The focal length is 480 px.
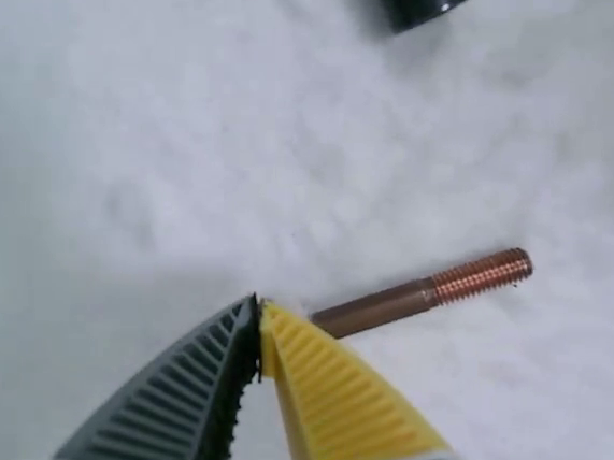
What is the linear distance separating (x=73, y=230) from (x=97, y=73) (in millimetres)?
50

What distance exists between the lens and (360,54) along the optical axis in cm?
12.9

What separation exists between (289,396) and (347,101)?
79 mm

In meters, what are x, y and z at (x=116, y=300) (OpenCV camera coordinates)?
(-0.064, 0.024, 0.160)

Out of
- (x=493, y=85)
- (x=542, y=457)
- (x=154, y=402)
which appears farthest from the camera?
(x=542, y=457)

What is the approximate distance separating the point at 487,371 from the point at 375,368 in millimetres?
35

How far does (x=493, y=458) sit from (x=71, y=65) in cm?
18.4

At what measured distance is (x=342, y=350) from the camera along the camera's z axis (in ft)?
0.351

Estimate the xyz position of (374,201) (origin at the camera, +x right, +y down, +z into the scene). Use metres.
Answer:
(0.020, -0.008, 0.142)

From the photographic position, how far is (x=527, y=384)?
15.8cm

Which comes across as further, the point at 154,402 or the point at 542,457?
the point at 542,457

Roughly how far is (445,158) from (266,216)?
0.054 metres

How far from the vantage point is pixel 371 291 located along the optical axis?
0.497ft

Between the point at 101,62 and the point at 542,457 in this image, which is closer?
the point at 101,62

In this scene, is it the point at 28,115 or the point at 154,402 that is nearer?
the point at 154,402

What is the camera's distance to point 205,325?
4.43 inches

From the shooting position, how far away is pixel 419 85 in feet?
0.429

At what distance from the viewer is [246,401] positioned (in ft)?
0.556

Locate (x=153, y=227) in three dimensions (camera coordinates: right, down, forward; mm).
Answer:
(-48, -1, 151)

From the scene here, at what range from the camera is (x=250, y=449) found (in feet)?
0.579

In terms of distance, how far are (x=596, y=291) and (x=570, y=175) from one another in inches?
1.46

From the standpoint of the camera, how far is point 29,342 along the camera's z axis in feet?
0.555

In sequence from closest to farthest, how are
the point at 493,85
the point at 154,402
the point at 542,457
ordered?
the point at 154,402 < the point at 493,85 < the point at 542,457
